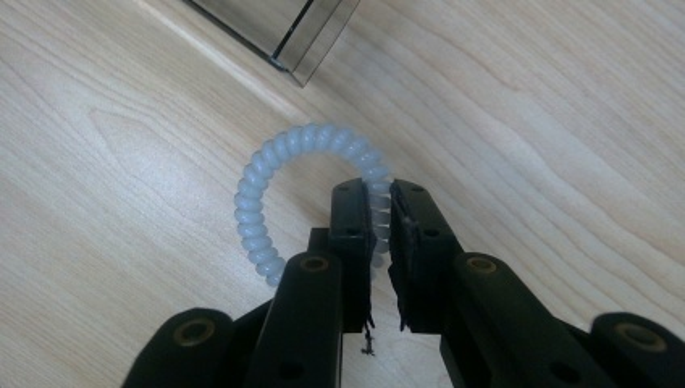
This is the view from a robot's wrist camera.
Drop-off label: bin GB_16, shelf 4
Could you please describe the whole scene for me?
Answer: A black gripper is holding a pale, translucent coiled ring over a light surface with a wood-grain pattern. The corner of a clear, see-through object is visible at the top of the photo.
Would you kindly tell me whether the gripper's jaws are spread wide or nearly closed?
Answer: The jaws are nearly closed, with part of the coiled ring between them.
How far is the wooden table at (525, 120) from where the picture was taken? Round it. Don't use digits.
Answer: seventeen centimetres
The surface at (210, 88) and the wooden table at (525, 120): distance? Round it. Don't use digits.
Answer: fifteen centimetres
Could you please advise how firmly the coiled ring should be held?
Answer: Gently, without overstretching it.
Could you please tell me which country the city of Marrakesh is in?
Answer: Marrakesh is in Morocco.
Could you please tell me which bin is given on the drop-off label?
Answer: Bin GB_16
